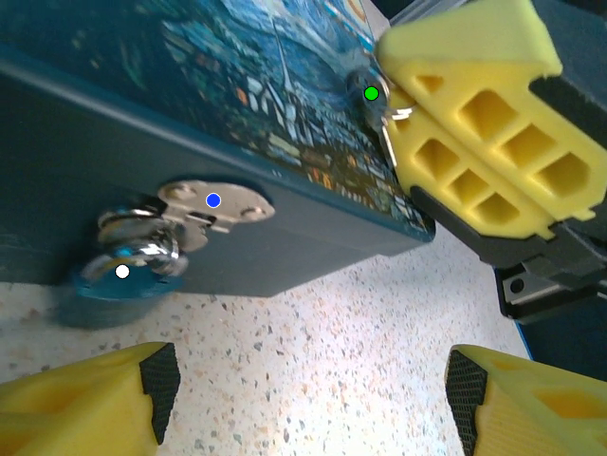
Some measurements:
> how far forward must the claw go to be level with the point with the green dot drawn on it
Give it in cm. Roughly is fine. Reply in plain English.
Still 3 cm.
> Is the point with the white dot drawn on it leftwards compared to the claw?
yes
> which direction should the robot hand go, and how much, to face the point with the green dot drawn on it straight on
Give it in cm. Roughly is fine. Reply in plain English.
2 cm right and 6 cm up, then it's aligned.
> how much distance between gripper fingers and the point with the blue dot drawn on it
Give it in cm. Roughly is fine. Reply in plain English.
The fingertips are 5 cm from the point with the blue dot drawn on it.
